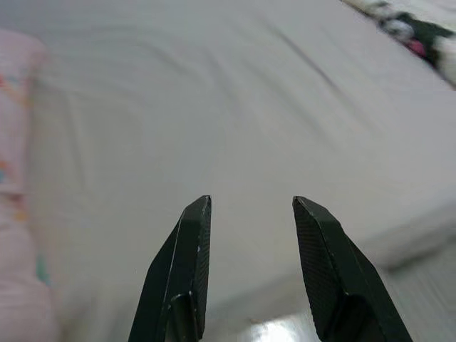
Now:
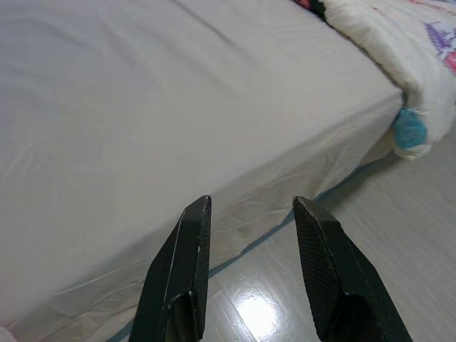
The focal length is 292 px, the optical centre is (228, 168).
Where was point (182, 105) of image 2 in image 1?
[274, 154]
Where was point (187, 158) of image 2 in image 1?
[276, 221]
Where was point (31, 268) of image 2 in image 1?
[100, 325]
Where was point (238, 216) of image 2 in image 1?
hidden
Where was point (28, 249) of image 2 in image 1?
[100, 302]
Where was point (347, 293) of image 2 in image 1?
on the gripper
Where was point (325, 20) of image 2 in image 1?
[440, 71]
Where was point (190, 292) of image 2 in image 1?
on the gripper
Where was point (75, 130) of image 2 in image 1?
[162, 167]
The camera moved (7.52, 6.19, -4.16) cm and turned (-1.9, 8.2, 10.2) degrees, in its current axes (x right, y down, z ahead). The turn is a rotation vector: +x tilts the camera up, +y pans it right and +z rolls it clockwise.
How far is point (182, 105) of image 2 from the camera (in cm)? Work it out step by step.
Match in image 1: (274, 154)
Lens distortion: small
With the camera's turn undone = (274, 154) rotated by (1.9, -8.2, -10.2) degrees = (228, 140)
Shift in x = 228 - 182 = 46 px
Pixels from centre = 228 - 228 = 0 px
Depth = (focal length * move right - pixels from centre * move ahead) / shift = (292 * 7.52 - 0 * (-4.16)) / 46 = (2195.84 - 0) / 46 = 2195.84 / 46 = 47.7 cm
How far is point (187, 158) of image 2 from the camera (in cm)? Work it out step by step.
Match in image 1: (276, 221)
Lens distortion: small
With the camera's turn undone = (276, 221) rotated by (1.9, -8.2, -10.2) degrees = (241, 205)
Shift in x = 241 - 187 = 54 px
Pixels from centre = 241 - 228 = 13 px
Depth = (focal length * move right - pixels from centre * move ahead) / shift = (292 * 7.52 - 13 * (-4.16)) / 54 = (2195.84 - (-54.08)) / 54 = 2249.92 / 54 = 41.7 cm
